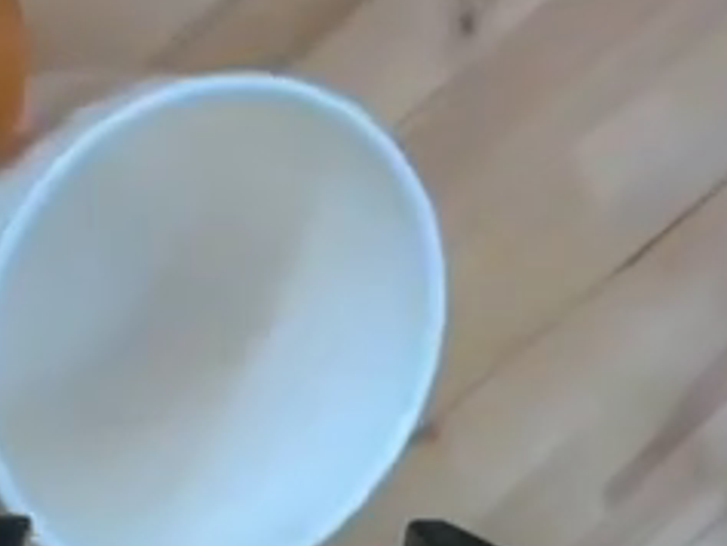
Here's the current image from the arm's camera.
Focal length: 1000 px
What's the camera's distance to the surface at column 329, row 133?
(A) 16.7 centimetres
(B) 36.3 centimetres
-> A
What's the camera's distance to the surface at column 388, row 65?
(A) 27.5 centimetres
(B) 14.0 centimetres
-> A
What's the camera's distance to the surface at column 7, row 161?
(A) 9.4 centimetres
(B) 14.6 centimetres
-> B
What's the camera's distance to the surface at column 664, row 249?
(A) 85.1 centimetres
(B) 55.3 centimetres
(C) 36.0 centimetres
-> C
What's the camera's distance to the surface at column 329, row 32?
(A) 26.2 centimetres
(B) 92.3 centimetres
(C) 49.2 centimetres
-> A
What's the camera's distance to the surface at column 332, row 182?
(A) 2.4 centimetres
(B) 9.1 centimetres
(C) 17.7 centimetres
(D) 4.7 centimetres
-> C
